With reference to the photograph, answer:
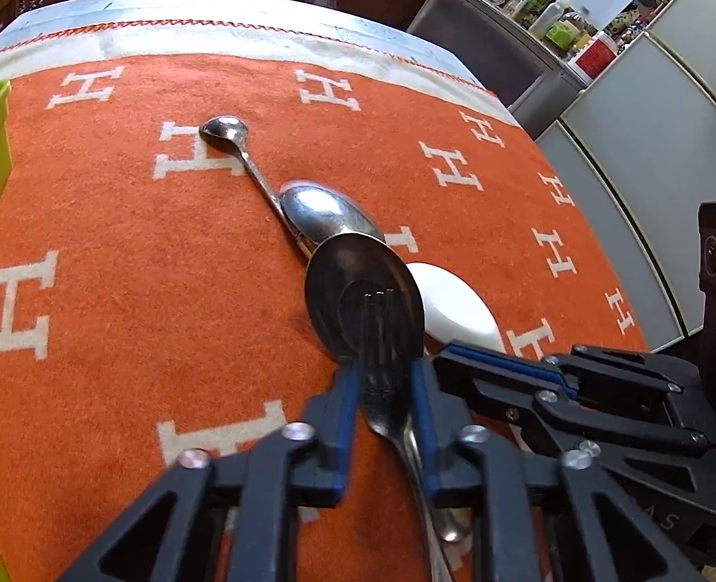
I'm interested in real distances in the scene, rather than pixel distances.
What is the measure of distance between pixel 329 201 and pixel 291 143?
0.052 m

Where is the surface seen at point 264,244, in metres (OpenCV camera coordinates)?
(-0.040, -0.020, 0.141)

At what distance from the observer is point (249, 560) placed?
0.041 meters

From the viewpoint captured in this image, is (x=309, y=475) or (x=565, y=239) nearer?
(x=309, y=475)

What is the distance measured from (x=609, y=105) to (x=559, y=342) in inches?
25.39

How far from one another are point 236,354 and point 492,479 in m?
0.092

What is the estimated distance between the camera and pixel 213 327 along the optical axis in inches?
4.58

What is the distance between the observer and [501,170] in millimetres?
274

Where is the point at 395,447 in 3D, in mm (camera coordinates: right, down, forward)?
(14, 61, 121)

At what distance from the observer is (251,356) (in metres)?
0.118

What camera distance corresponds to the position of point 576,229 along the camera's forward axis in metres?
0.297

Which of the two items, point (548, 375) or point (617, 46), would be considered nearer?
point (548, 375)

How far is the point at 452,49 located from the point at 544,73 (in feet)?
1.097

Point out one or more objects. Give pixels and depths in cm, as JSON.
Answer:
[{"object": "fork", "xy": [381, 351], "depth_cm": 11.8}]

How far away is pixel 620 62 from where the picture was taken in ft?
1.392

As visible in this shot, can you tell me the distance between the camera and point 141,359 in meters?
0.099

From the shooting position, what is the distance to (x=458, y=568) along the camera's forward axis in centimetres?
10.3

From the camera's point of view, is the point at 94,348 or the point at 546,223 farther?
the point at 546,223
